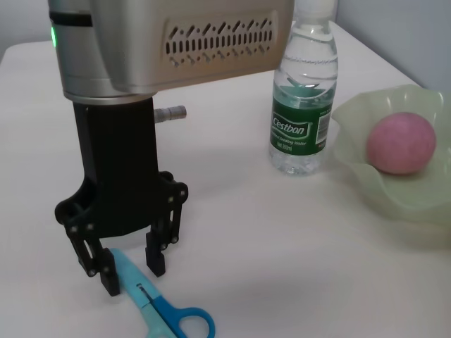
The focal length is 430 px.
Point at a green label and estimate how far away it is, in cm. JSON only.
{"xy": [298, 129], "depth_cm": 41.6}
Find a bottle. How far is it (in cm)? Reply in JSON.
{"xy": [306, 75], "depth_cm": 38.9}
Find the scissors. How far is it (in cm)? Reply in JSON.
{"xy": [163, 318], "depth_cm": 31.4}
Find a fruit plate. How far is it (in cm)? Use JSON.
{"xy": [418, 197], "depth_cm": 43.0}
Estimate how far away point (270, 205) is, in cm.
41.8
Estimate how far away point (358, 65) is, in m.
0.686
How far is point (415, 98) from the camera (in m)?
0.493
